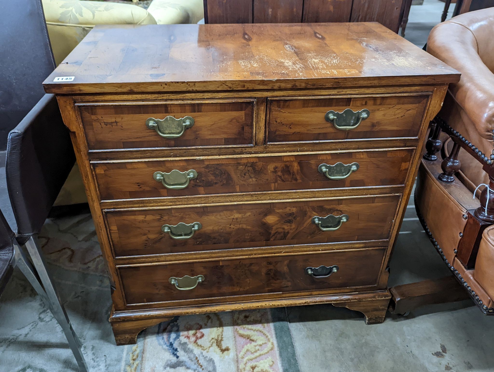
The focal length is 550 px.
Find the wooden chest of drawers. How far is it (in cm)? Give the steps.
Position in the image: (245, 162)
Edge pixels: (82, 174), (420, 147)
Span in pixels = √((420 − 82)² + (174 − 147)²) = 339 px
True span ≈ 69.0 cm
Distance from the camera = focal length × true span ÷ span in pixels = 550 × 69.0 ÷ 339 = 111.9 cm
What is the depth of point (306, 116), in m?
1.05
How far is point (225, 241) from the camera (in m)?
1.20
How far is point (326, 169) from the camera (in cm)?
111.4
